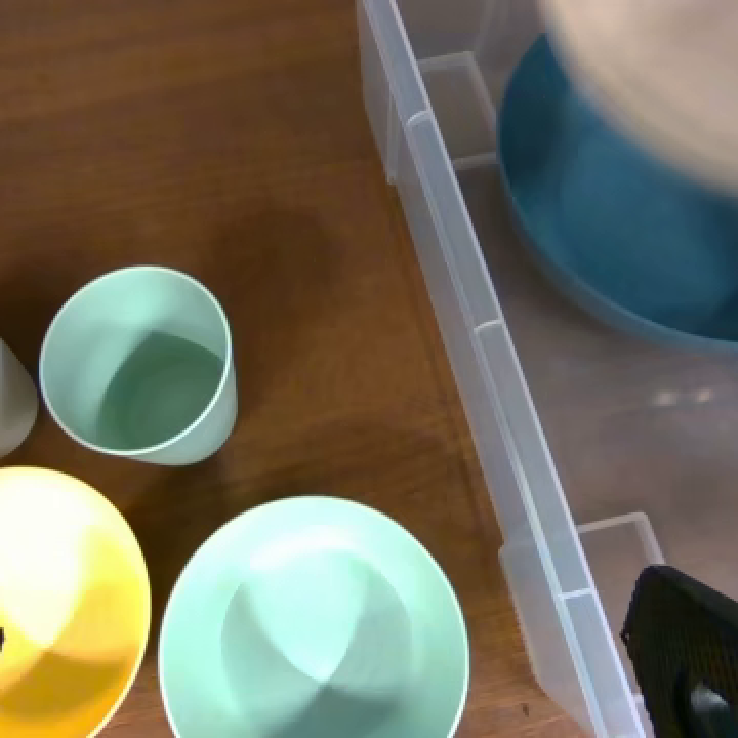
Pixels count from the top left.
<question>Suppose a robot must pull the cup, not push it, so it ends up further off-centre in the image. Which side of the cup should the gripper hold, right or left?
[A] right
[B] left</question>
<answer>B</answer>
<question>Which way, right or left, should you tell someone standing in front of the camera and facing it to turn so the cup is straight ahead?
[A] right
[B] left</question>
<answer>A</answer>
